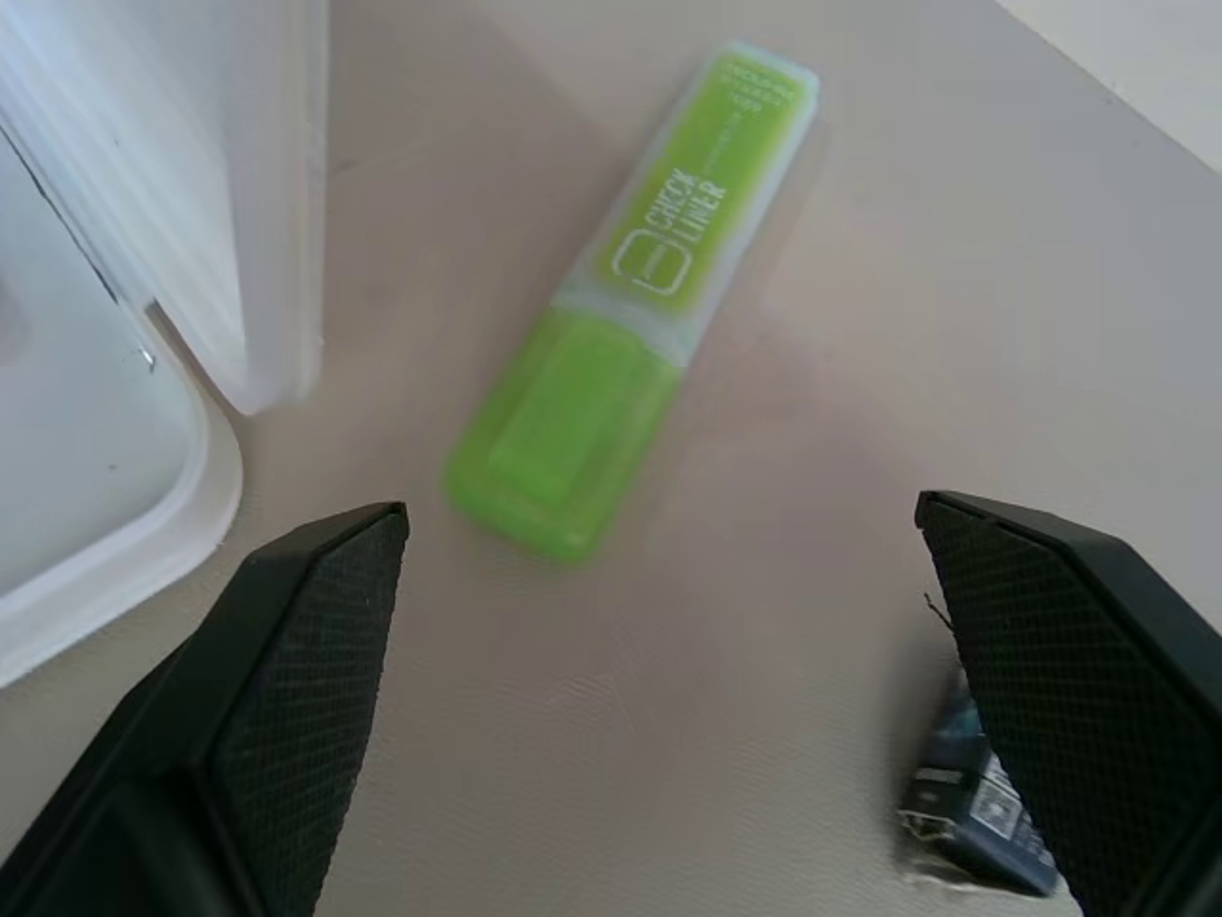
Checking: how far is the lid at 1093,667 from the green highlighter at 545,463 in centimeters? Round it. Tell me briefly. 7 cm
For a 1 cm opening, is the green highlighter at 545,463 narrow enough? No.
